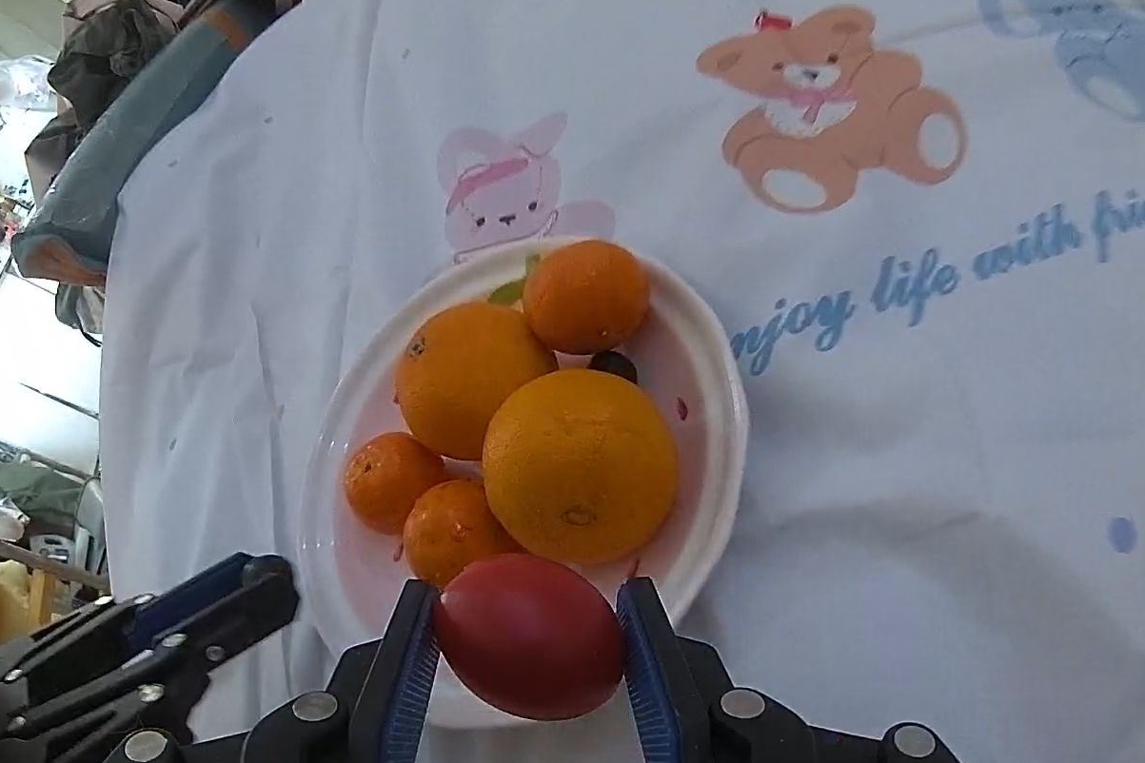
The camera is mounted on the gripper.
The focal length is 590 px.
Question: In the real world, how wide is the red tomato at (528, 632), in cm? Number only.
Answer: 3.8

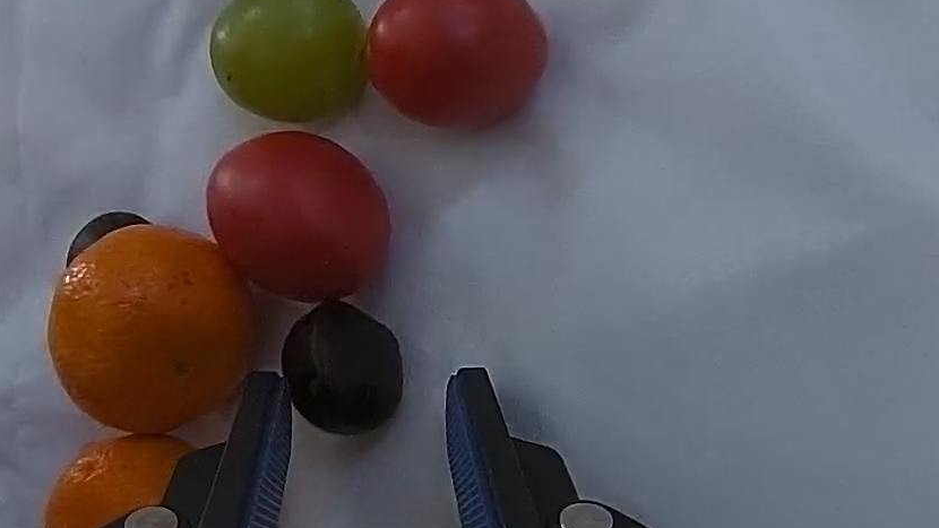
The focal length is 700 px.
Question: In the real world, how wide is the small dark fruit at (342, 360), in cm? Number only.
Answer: 2.2

